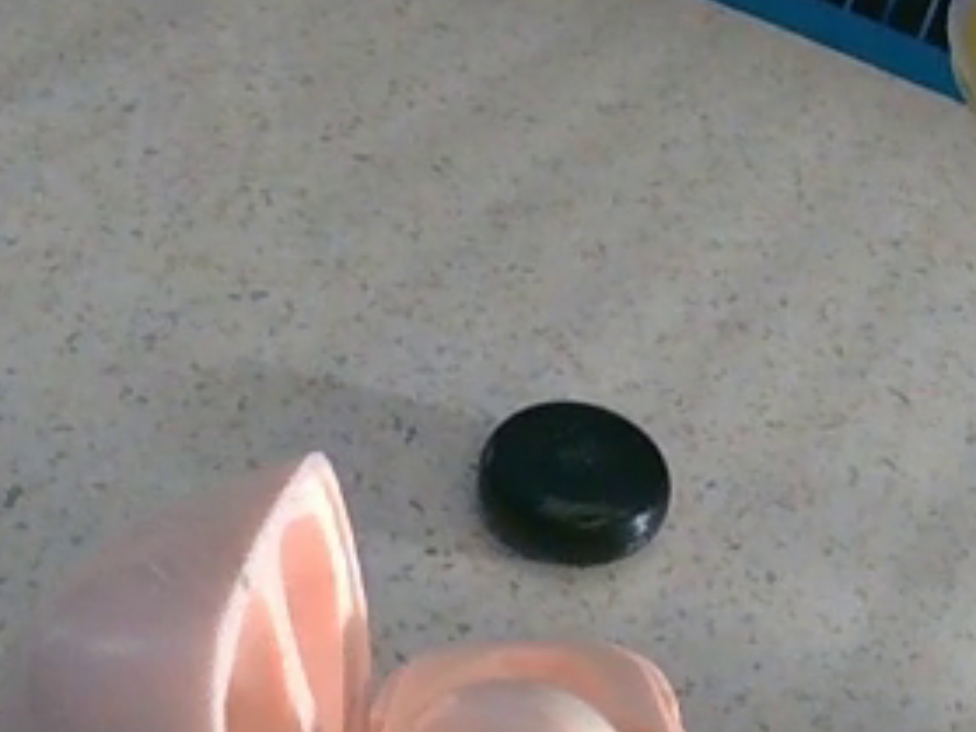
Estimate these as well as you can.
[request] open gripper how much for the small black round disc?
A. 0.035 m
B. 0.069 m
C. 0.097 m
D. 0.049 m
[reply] D
